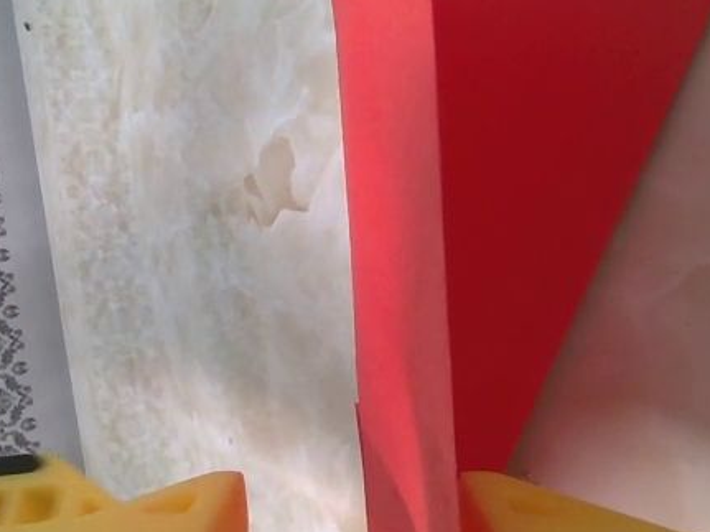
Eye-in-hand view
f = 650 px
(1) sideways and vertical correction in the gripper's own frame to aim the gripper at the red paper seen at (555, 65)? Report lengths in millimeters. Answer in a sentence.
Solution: Move 35 mm right and 54 mm up.
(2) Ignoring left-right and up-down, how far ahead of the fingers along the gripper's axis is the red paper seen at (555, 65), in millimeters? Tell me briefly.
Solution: The red paper seen at (555, 65): 46 mm.
